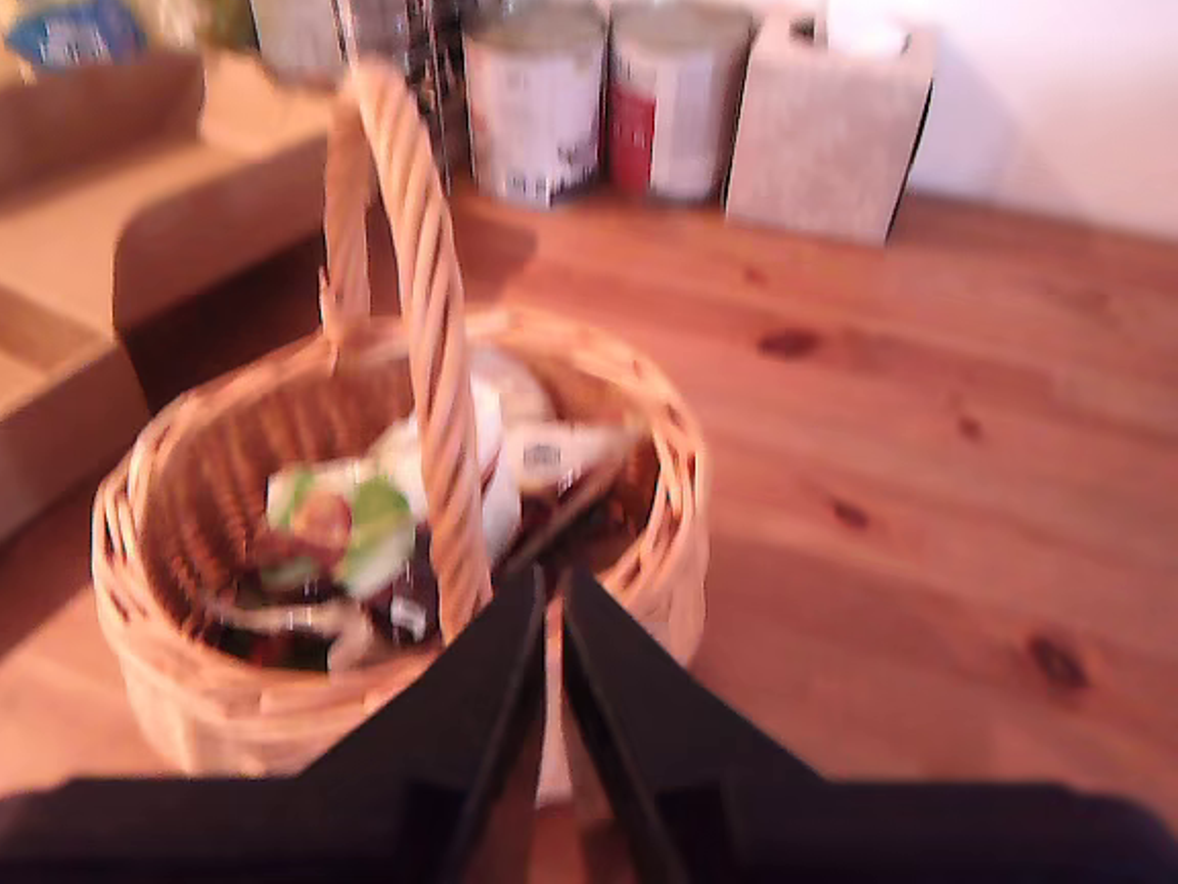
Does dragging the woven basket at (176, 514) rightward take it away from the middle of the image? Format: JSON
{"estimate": "no"}
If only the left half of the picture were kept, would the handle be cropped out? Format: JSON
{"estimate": "no"}
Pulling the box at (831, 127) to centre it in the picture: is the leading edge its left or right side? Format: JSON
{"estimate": "left"}
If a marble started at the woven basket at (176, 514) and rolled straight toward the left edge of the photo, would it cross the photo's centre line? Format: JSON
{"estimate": "no"}
